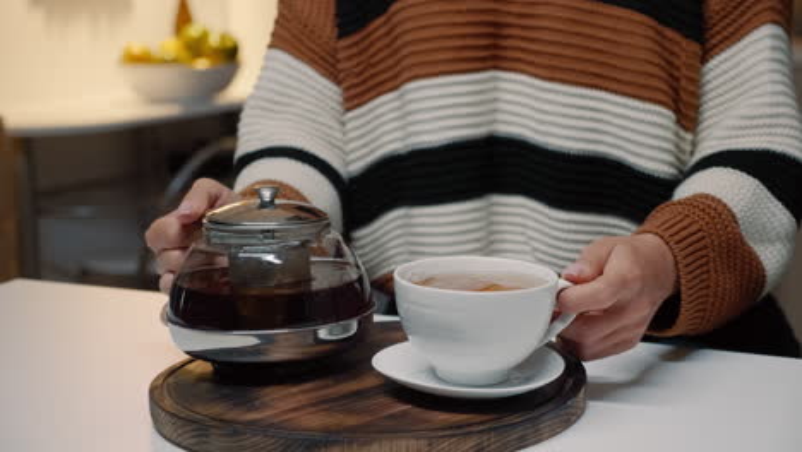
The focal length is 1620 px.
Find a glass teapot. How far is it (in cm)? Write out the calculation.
Location: (268, 285)
Edges: (170, 297), (365, 274)
Size in the image = √((365 - 170)² + (297 - 274)²) = 196 px
Actual size ≈ 14.7 cm
Distance = focal length · actual size / size in the image = 1620 · 14.7 / 196 = 121.5 cm
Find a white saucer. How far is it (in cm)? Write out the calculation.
Location: (432, 384)
Edges: (374, 367), (559, 375)
Size in the image = √((559 - 374)² + (375 - 367)²) = 185 px
Actual size ≈ 13.9 cm
Distance = focal length · actual size / size in the image = 1620 · 13.9 / 185 = 121.7 cm
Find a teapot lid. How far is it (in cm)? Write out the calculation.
Location: (264, 220)
Edges: (204, 223), (328, 216)
Size in the image = √((328 - 204)² + (223 - 216)²) = 124 px
Actual size ≈ 9.2 cm
Distance = focal length · actual size / size in the image = 1620 · 9.2 / 124 = 120.2 cm
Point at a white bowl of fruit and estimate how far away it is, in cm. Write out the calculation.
Location: (182, 65)
Edges: (124, 74), (235, 55)
Size in the image = √((235 - 124)² + (74 - 55)²) = 113 px
Actual size ≈ 25.3 cm
Distance = focal length · actual size / size in the image = 1620 · 25.3 / 113 = 362.7 cm
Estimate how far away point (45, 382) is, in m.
1.293
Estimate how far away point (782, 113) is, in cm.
153.4
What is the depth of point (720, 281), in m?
1.432
